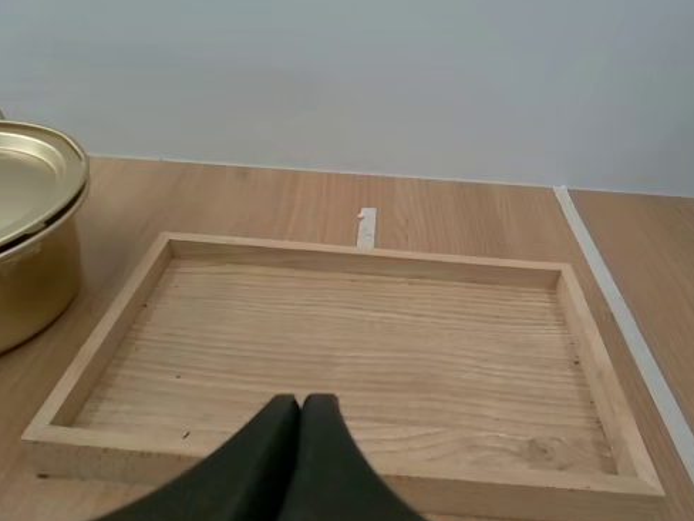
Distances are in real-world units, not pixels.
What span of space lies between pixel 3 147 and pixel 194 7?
168mm

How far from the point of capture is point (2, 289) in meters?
0.267

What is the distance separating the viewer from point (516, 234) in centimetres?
40.8

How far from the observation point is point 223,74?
1.448ft

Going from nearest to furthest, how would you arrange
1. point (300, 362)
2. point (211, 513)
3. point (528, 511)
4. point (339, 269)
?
point (211, 513)
point (528, 511)
point (300, 362)
point (339, 269)

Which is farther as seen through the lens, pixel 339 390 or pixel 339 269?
pixel 339 269

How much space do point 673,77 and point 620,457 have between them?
0.318 metres

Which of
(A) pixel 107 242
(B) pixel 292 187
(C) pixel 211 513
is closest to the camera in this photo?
(C) pixel 211 513

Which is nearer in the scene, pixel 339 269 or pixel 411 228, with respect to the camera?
pixel 339 269

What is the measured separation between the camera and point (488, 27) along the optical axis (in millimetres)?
404

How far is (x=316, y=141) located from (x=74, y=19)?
0.204 meters

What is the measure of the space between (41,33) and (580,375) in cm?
45.6

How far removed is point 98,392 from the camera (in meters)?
0.264

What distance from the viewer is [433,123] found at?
0.449 metres

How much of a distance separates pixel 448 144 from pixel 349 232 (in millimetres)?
126

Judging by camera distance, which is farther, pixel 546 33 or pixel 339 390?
pixel 546 33

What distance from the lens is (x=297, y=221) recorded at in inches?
16.28

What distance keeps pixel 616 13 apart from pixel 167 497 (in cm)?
44.0

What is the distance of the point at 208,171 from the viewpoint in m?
0.473

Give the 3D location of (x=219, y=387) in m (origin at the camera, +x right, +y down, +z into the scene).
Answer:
(-0.062, 0.062, 0.269)

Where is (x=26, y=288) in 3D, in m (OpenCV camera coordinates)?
(-0.161, 0.014, 0.280)

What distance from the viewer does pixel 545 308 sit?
0.325 metres

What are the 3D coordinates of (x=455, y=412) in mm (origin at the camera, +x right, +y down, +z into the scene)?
(52, 73, 261)
